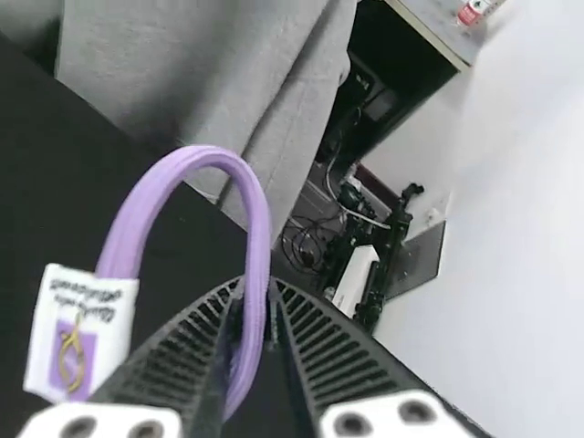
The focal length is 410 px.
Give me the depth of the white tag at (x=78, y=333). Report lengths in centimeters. Around 9.4 centimeters.
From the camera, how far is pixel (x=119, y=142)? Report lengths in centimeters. Around 41.7 centimeters.
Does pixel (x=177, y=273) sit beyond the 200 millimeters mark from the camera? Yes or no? Yes.
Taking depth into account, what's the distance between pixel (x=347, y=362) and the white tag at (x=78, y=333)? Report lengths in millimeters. Around 61 millimeters.
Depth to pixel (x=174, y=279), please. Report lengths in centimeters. Around 37.5 centimeters.
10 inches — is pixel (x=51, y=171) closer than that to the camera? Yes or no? No.
